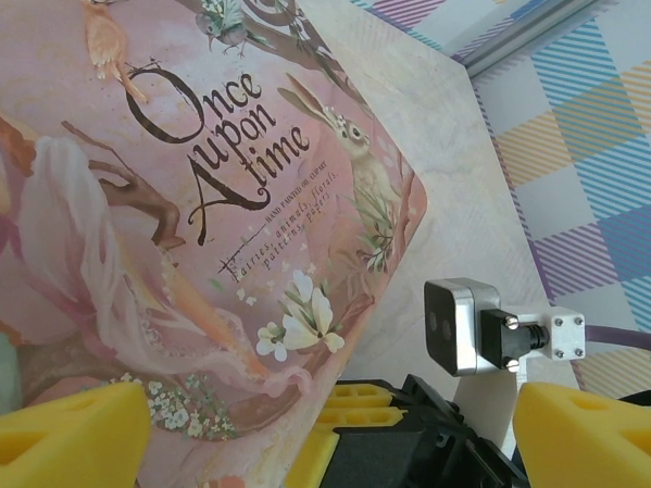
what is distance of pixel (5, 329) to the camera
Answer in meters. About 0.092 m
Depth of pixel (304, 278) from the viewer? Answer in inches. About 6.2 in
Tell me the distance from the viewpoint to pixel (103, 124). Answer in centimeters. About 12.1 cm
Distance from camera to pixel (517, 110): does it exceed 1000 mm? Nope
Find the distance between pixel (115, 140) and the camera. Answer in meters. About 0.122 m
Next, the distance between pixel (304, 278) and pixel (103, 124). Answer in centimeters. About 8.1 cm
